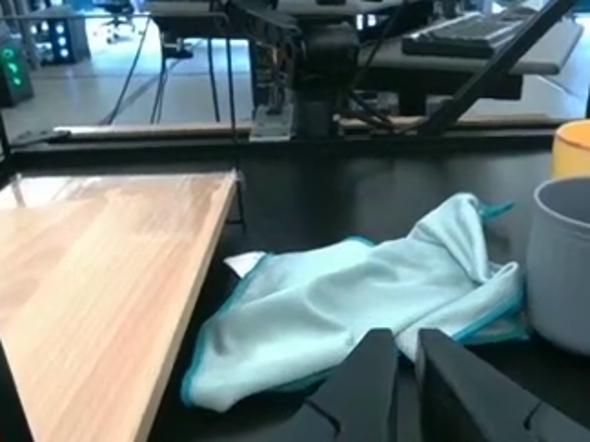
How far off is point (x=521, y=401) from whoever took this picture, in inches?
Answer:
2.8in
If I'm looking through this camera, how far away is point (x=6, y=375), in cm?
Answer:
14.8cm
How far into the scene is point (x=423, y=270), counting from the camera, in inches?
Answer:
16.6in
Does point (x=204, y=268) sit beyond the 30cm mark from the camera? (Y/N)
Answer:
Y
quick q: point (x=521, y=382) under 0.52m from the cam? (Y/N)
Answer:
Y
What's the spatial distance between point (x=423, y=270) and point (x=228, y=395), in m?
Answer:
0.178m
